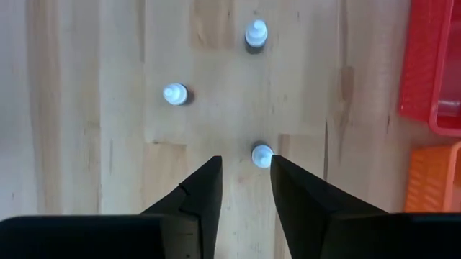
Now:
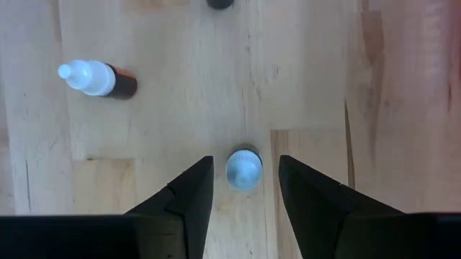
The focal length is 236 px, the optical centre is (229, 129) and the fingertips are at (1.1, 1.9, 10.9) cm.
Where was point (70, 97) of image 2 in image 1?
[148, 101]
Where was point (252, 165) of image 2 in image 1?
[266, 154]
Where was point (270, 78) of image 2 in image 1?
[281, 101]
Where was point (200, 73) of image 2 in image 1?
[236, 94]
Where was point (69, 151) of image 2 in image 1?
[143, 136]
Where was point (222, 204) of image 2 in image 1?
[243, 178]
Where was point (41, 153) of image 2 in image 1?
[123, 136]
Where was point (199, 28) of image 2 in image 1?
[239, 65]
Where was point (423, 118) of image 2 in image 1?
[371, 136]
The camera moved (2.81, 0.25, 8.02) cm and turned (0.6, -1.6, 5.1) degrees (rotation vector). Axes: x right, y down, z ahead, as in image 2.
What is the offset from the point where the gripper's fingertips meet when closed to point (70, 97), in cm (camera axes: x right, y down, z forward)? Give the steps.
Match in image 1: (148, 101)
Lens distortion: small
Corrected for the turn = (148, 101) rotated by (-0.6, 1.6, -5.1) degrees = (153, 111)
Parallax in x = 153 - 70 = 83 px
Pixels from centre = 153 - 229 = -76 px
Depth = (focal length × move right - pixels from centre × move ahead) / parallax = (236 × 2.81 - (-76) × 8.02) / 83 = (663.16 - (-609.52)) / 83 = 1272.68 / 83 = 15.3 cm
Right of the camera ≈ -10.5 cm
Down from the camera ≈ -2.1 cm
Offset = (right, down, depth) - fingertips = (-10.5, -2.1, 15.3) - (1.1, 1.9, 10.9) = (-11.6, -4.0, 4.4) cm
Between the fingers? no
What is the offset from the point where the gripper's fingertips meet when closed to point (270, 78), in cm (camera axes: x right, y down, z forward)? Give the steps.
Match in image 1: (281, 101)
Lens distortion: small
Corrected for the turn = (281, 101) rotated by (-0.6, 1.6, -5.1) degrees = (285, 99)
Parallax in y = 99 - 78 = 21 px
Pixels from centre = 99 - 129 = -30 px
Depth = (focal length × move down - pixels from centre × move ahead) / parallax = (236 × 0.25 - (-30) × 8.02) / 21 = (59 - (-240.6)) / 21 = 299.6 / 21 = 14.3 cm
Right of the camera = (x - centre x) × depth / focal length = (270 - 229) × 14.3 / 236 = 2.5 cm
Down from the camera = (y - centre y) × depth / focal length = (78 - 129) × 14.3 / 236 = -3.1 cm
Offset = (right, down, depth) - fingertips = (2.5, -3.1, 14.3) - (1.1, 1.9, 10.9) = (1.4, -5.0, 3.4) cm
Between the fingers? no
